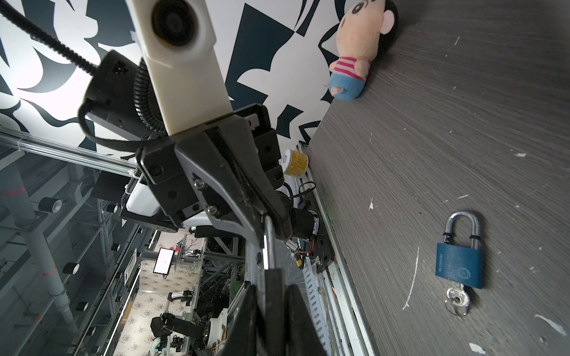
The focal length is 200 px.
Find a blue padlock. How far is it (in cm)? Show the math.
Pixel: (458, 261)
Edge pixels: (459, 282), (461, 211)
Apparent size = sqrt((461 - 459)^2 + (282 - 211)^2) = 71 px
Physical size: about 7.1 cm
Distance from the camera = focal length * physical size / apparent size = 200 * 7.1 / 71 = 20.0 cm
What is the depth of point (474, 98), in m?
0.239
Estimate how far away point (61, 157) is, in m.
0.638
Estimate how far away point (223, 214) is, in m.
0.139
